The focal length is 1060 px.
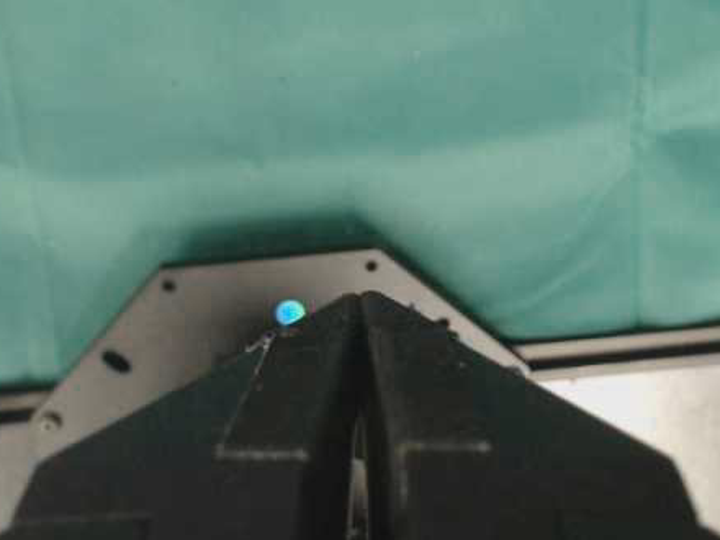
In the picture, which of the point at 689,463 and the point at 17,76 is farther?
the point at 689,463

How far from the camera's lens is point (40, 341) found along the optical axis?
21.5 cm

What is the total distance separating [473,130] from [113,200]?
2.75 inches

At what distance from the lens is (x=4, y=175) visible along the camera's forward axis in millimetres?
202

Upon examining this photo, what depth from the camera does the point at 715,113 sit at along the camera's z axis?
0.665 feet

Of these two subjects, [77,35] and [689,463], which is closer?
[77,35]

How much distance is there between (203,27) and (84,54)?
2.2 cm

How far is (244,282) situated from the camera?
207 mm

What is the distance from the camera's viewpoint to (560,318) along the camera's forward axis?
0.22 m

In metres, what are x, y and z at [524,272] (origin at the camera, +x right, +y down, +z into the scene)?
(0.033, 0.000, 0.212)

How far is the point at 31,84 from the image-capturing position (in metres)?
0.20

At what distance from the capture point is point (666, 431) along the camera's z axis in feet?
0.74

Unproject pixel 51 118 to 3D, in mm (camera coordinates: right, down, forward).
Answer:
(-57, -28, 198)

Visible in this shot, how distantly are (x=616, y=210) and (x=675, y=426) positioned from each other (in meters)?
0.05

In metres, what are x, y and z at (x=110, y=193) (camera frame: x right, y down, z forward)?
(-0.048, -0.015, 0.204)

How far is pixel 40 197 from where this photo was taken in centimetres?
20.4

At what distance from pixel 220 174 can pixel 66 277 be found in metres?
0.04

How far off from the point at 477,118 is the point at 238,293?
0.187 ft

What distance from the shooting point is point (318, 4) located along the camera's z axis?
19.1cm
